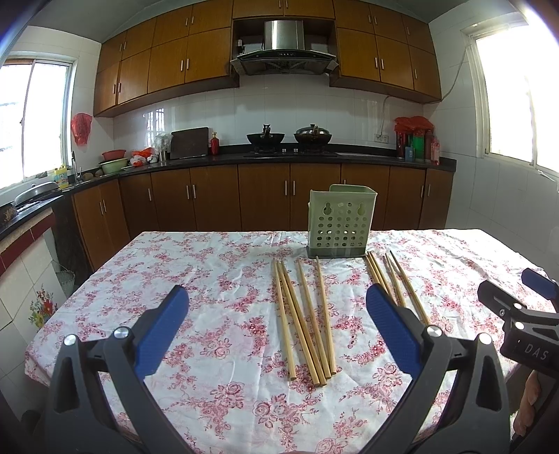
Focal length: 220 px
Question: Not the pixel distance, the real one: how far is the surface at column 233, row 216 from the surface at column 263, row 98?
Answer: 1.16 m

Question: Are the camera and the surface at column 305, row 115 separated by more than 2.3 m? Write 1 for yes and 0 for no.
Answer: 0

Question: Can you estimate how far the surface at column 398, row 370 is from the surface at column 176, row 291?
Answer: 0.25 m

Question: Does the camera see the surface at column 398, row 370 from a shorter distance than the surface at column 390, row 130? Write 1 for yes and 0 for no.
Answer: 1

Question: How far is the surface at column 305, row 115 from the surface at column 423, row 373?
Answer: 2.10 m

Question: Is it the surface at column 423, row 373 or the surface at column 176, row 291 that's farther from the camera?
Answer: the surface at column 176, row 291

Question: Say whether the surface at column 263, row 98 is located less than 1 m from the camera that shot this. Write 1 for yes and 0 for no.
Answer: 0

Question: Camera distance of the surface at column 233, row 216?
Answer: 1.60 m

